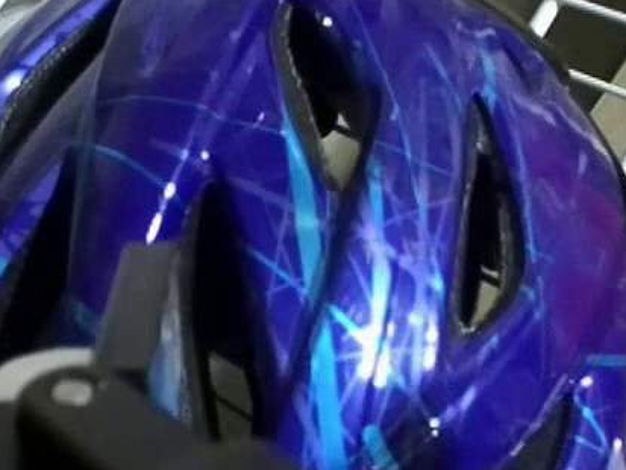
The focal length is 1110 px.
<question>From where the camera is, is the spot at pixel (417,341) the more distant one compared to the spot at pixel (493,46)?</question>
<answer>No.</answer>
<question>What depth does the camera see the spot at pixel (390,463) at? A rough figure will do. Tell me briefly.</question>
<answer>Its depth is about 22 cm.</answer>
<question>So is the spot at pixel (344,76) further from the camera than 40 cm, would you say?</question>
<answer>No.</answer>
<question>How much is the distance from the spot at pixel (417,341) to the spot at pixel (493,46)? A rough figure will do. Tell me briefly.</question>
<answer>It comes to 9 cm.</answer>
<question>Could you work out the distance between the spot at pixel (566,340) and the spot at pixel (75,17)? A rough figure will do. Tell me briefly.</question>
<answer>Just about 14 cm.</answer>
